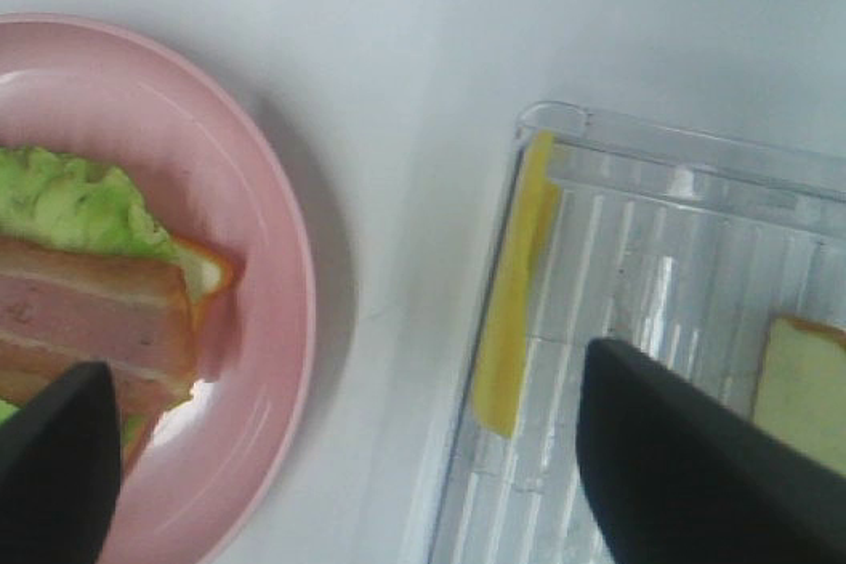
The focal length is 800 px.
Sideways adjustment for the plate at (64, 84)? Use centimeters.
left by 9.3 cm
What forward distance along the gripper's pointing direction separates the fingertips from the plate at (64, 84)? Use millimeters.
186 mm
